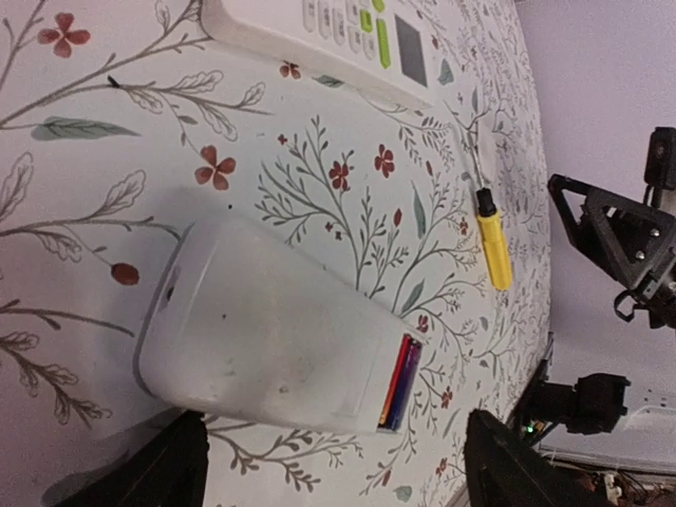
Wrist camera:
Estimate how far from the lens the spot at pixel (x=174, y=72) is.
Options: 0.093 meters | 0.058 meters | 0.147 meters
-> 0.093 meters
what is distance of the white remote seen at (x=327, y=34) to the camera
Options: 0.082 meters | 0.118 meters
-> 0.118 meters
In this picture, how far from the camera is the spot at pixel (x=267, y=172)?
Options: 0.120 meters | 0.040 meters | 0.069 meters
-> 0.120 meters
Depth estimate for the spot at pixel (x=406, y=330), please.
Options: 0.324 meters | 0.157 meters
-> 0.157 meters
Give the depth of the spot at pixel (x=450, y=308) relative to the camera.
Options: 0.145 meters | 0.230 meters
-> 0.230 meters
